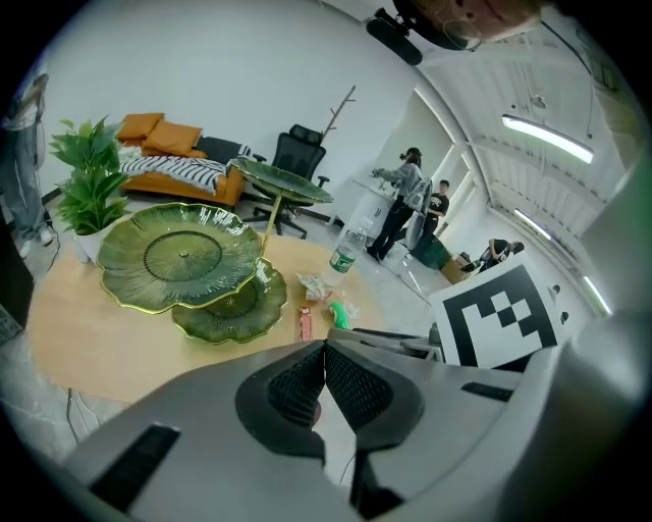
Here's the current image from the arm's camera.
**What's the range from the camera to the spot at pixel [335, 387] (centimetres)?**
8.8 cm.

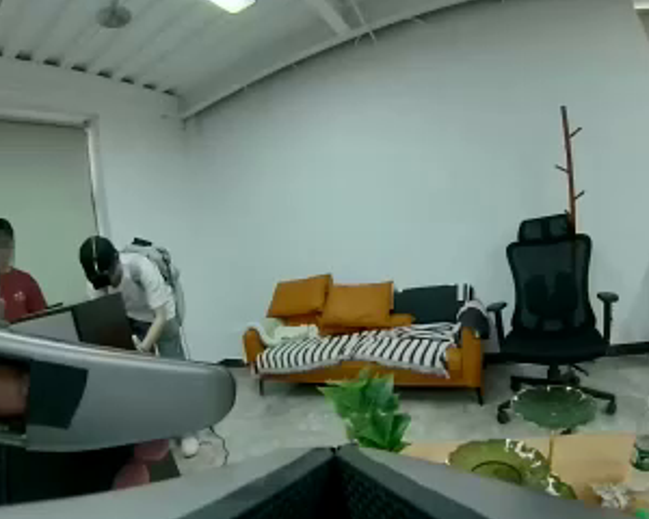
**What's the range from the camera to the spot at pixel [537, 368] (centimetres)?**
196.1 cm.

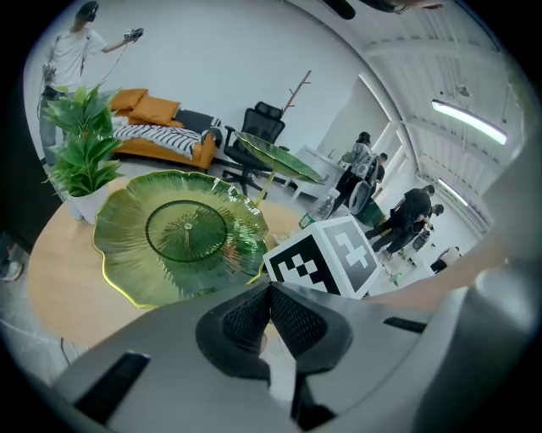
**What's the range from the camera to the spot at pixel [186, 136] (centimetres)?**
110.2 cm.

